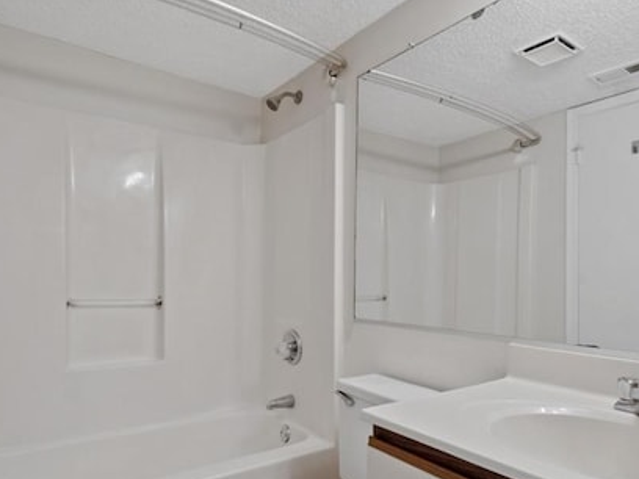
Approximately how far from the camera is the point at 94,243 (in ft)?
7.66

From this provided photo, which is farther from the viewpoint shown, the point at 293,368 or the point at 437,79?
the point at 293,368

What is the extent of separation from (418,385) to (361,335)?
1.30ft

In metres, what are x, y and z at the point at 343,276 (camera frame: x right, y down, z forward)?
(0.12, 0.18, 2.07)

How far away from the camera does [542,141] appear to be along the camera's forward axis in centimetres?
130

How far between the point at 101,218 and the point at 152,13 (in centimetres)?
99

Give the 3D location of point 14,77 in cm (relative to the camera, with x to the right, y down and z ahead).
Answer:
(-137, -73, 225)

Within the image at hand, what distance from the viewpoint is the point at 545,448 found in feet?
3.11

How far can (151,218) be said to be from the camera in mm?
2494

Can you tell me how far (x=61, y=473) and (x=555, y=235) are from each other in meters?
2.31

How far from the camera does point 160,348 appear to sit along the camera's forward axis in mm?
2457

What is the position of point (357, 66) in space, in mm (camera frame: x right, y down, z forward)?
(184, -772, 2051)

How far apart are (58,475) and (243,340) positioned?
1042mm

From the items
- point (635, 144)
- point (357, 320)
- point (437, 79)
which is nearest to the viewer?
point (635, 144)

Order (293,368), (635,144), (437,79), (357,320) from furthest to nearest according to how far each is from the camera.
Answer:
(293,368), (357,320), (437,79), (635,144)

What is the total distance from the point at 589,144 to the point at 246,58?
174 centimetres

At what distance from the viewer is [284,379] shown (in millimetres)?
2448

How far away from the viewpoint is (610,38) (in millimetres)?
1164

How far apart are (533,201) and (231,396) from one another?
2025mm

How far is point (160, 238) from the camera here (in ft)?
8.21

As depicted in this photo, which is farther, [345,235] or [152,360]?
[152,360]

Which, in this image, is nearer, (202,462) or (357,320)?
(357,320)

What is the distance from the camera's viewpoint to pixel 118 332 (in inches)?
93.3
